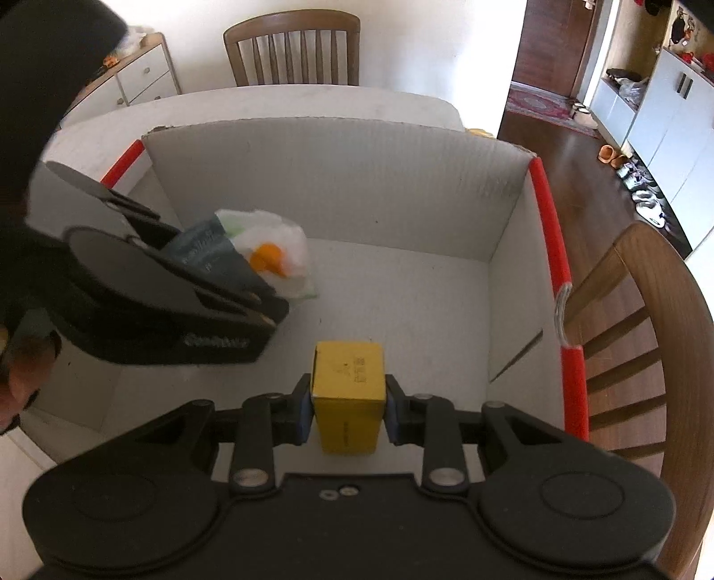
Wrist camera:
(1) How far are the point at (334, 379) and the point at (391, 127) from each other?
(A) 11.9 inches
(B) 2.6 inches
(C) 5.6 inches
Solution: (C) 5.6 inches
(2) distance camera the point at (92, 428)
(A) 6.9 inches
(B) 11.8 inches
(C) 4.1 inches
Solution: (A) 6.9 inches
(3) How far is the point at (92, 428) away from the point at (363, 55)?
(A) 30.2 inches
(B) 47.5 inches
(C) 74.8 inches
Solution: (B) 47.5 inches
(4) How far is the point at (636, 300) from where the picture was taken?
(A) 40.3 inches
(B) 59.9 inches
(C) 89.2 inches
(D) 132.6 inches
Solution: (A) 40.3 inches
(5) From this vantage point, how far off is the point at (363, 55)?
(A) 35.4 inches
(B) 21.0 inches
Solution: (A) 35.4 inches
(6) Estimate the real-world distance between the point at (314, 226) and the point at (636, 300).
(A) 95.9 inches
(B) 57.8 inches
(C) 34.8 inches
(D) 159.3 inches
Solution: (B) 57.8 inches
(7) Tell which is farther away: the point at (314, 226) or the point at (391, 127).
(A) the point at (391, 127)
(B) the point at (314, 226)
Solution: (B) the point at (314, 226)
